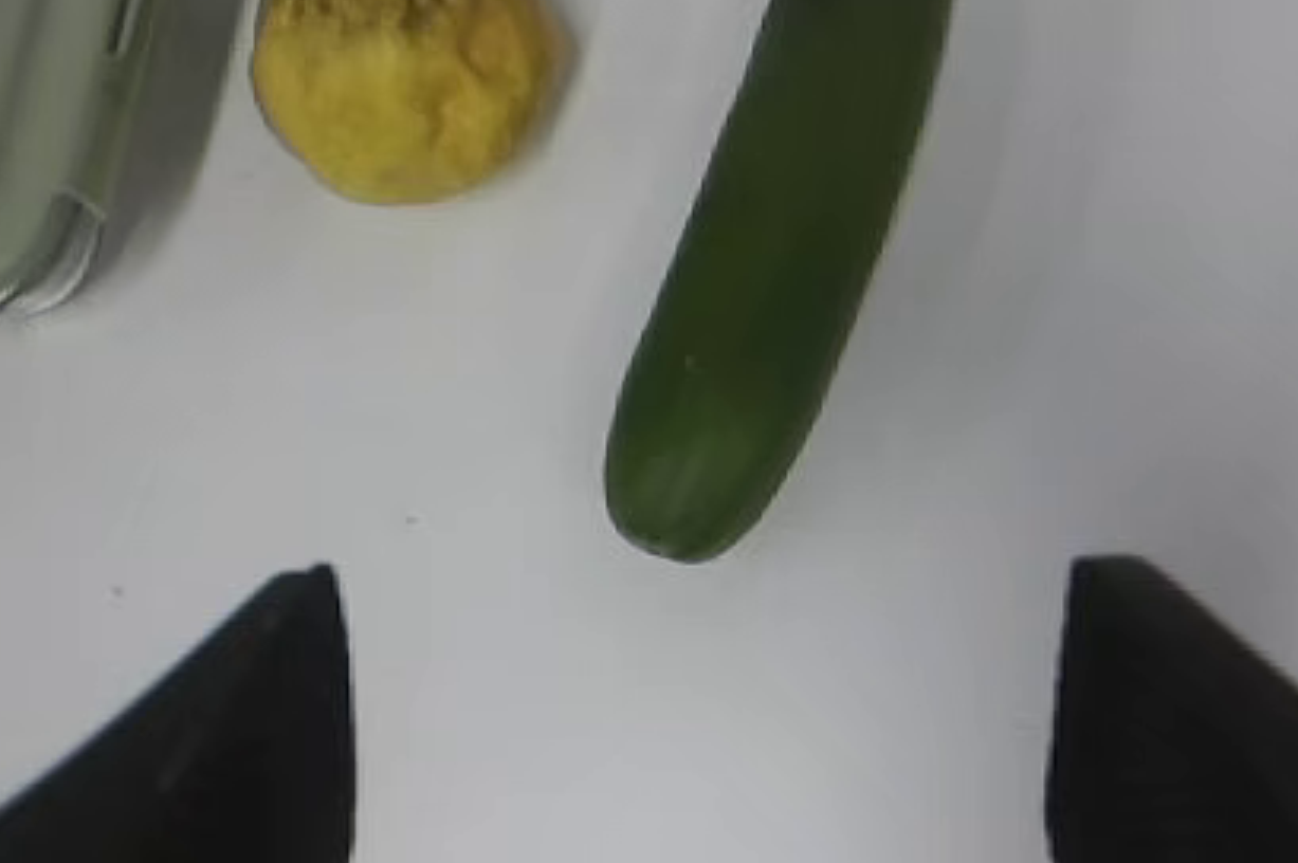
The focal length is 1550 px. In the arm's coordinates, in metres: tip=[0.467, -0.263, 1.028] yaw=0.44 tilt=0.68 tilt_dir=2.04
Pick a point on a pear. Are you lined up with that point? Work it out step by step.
Pear: pixel (395, 26)
Where the gripper would land, going straight down: (709, 722)
Error right in the image: about -0.065 m
Error up in the image: about 0.142 m
Image right, in the arm's axes = (cos(yaw), sin(yaw)) = (cos(0.44), sin(0.44)) = (0.905, 0.426)
Image up, in the arm's axes = (-sin(yaw), cos(yaw)) = (-0.426, 0.905)
Move = error right * image right + error up * image up = -0.065 * (0.905, 0.426) + 0.142 * (-0.426, 0.905) = (-0.119, 0.101) m
Target = tip + move = (0.467, -0.263) + (-0.119, 0.101) = (0.348, -0.162) m
Length of the move = sqrt((-0.119)^2 + 0.101^2) = 0.156 m
Lined up (within 0.02 m)? 0.156 >= 0.02, so no
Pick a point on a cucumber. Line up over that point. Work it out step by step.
Cucumber: pixel (788, 191)
Where the gripper would land, going straight down: (709, 722)
Error right in the image: about 0.019 m
Error up in the image: about 0.113 m
Image right, in the arm's axes = (cos(yaw), sin(yaw)) = (cos(0.44), sin(0.44)) = (0.905, 0.426)
Image up, in the arm's axes = (-sin(yaw), cos(yaw)) = (-0.426, 0.905)
Move = error right * image right + error up * image up = 0.019 * (0.905, 0.426) + 0.113 * (-0.426, 0.905) = (-0.031, 0.110) m
Target = tip + move = (0.467, -0.263) + (-0.031, 0.110) = (0.436, -0.153) m
Length of the move = sqrt((-0.031)^2 + 0.110^2) = 0.114 m
Lined up already (within 0.02 m)? 0.114 >= 0.02, so no
